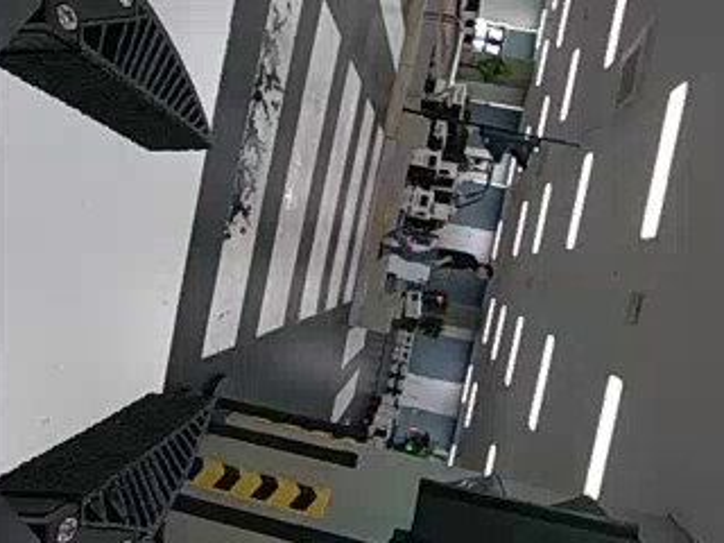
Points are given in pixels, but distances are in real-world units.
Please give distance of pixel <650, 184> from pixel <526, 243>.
17.9 feet
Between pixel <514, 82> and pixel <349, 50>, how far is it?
36.4 feet
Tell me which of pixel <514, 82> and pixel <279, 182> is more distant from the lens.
pixel <514, 82>
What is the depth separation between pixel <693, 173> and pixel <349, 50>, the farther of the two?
2.1 feet
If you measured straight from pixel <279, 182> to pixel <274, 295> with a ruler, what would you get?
2.7 feet
